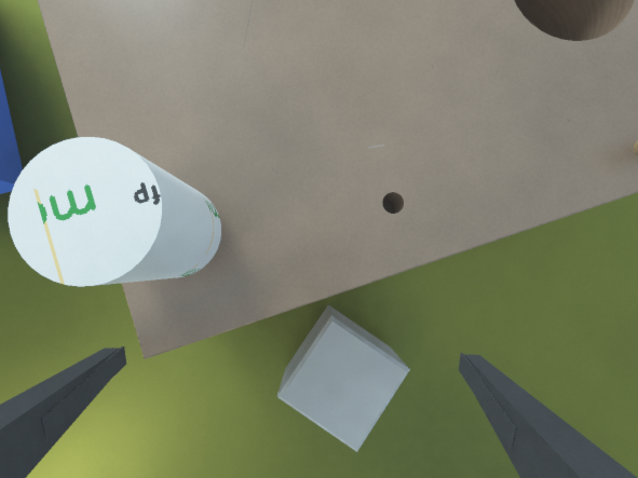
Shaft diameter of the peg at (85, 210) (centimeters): 3.0
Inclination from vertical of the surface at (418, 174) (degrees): 90
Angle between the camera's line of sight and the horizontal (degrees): 86
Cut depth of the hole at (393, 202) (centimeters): 1.4
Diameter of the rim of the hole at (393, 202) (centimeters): 0.7
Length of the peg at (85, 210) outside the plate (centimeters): 4.1
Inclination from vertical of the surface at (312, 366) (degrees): 90
